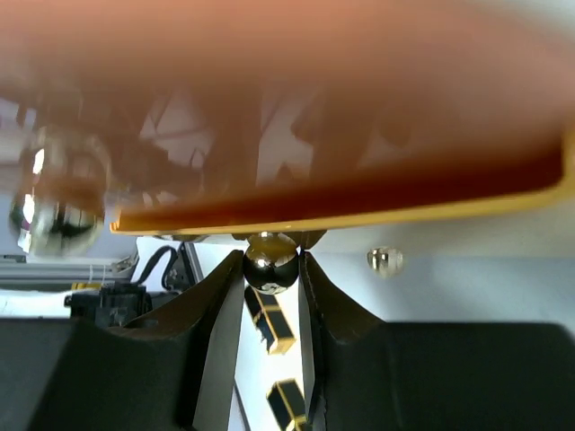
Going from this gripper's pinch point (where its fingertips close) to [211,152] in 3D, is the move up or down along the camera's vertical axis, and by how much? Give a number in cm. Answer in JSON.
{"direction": "up", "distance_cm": 3.3}

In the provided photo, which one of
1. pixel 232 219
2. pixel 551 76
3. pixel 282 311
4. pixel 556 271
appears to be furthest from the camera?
pixel 282 311

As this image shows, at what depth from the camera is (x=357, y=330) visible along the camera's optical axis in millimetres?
70

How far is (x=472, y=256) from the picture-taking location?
0.684ft

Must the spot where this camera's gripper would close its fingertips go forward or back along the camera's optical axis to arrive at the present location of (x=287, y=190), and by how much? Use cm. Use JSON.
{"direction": "back", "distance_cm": 5.5}

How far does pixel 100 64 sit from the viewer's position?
0.200 ft

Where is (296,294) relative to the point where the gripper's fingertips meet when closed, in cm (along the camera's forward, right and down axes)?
(18.8, 1.4, 5.4)

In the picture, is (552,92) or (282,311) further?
(282,311)

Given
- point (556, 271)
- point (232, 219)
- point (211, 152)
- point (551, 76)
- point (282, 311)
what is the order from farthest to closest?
point (282, 311) → point (556, 271) → point (232, 219) → point (211, 152) → point (551, 76)

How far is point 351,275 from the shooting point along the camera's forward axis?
11.15 inches

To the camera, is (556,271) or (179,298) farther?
(556,271)

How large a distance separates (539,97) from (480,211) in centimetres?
2.2

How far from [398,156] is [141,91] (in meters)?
0.052

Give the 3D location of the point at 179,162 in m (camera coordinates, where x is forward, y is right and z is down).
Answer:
(0.092, -0.028, -0.015)

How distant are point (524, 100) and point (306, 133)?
1.47 inches

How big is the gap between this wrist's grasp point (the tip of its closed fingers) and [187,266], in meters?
0.422

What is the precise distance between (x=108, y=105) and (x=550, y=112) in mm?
80

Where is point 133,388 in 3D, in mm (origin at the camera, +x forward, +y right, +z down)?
(48, -21, 23)

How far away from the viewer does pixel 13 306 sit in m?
0.425

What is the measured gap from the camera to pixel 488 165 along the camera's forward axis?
68 mm

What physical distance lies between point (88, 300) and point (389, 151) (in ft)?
1.469

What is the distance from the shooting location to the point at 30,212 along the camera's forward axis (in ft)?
0.291

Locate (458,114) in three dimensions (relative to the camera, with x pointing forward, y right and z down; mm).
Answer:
(60, 29, -18)

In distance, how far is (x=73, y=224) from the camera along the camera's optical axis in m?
0.094

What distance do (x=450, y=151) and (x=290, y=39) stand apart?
3.7 cm

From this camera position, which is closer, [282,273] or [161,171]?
[161,171]

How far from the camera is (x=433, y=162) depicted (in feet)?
0.233
